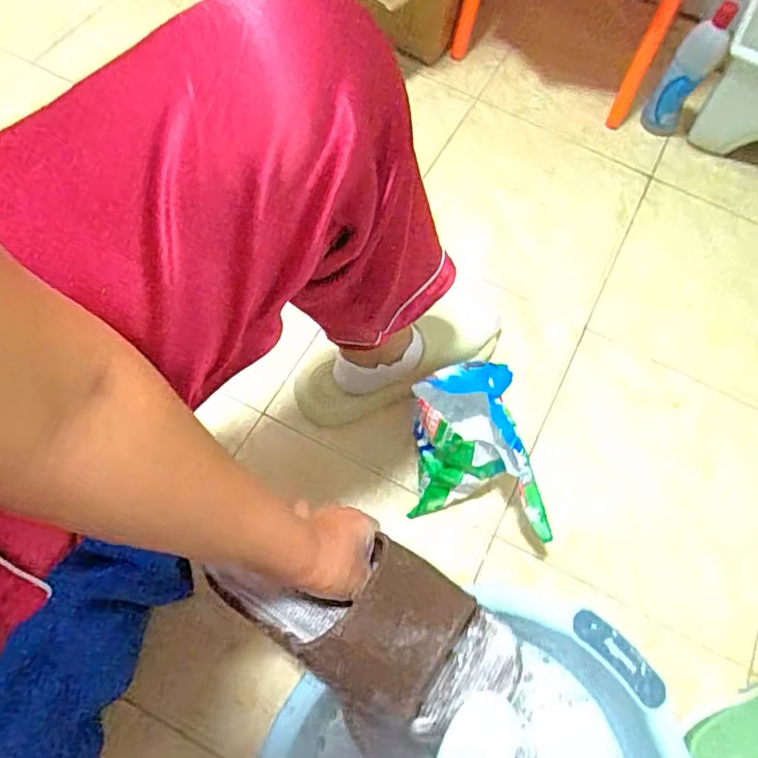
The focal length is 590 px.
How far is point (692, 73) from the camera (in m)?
0.85
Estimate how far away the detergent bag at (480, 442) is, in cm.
65.8
